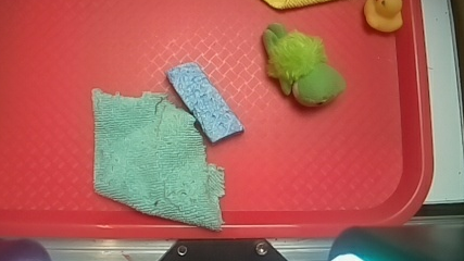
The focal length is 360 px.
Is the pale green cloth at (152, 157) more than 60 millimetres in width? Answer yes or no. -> Yes
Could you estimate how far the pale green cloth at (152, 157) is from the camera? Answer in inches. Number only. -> 11.5
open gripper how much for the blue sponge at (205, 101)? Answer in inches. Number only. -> 1.1
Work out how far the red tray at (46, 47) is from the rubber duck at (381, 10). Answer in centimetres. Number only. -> 29.7
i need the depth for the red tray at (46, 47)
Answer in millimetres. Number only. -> 318
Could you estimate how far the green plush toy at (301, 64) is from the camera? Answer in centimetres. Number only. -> 28.6
